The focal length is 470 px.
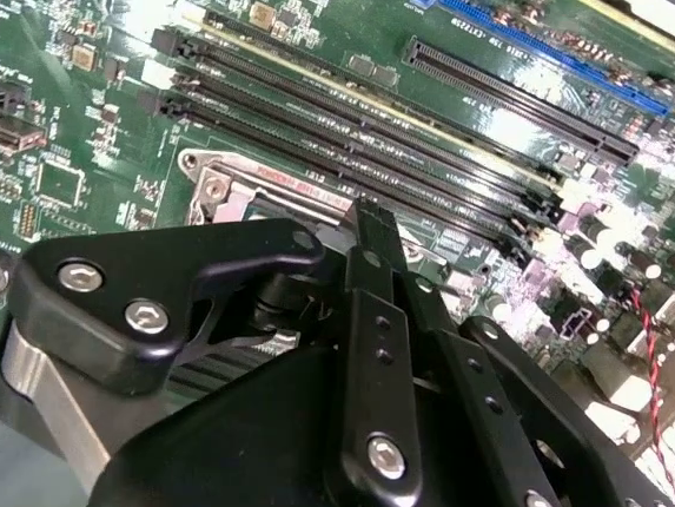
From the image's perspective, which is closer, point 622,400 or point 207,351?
point 207,351

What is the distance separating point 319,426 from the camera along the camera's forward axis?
7.2cm

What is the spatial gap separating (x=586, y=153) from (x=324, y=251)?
4.70 inches

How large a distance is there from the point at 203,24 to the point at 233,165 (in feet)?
0.167

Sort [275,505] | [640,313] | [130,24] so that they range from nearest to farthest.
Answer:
[275,505] < [130,24] < [640,313]

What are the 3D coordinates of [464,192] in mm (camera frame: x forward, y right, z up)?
(179, 49, 23)

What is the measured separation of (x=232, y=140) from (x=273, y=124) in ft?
0.058

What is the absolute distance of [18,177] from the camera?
0.587ft

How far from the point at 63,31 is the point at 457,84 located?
13.6 centimetres

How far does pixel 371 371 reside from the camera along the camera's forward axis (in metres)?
0.077

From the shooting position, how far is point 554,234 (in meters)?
0.175

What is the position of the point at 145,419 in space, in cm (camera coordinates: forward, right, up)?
(6.8, -2.8, -2.4)

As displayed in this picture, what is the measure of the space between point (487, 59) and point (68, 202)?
16.7 centimetres

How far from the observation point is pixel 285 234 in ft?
0.366

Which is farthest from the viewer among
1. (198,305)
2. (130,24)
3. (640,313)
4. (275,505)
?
(640,313)

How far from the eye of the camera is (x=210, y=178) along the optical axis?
17.4 cm

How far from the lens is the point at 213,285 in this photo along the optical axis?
0.091 m

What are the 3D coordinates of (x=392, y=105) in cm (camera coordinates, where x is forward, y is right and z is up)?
(16.6, 2.0, 5.3)

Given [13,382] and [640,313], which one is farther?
[640,313]

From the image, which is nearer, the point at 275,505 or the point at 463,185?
the point at 275,505

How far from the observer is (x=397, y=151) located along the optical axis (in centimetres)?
17.2

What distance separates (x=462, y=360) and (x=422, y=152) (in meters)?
0.099

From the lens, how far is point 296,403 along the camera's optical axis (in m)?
0.074
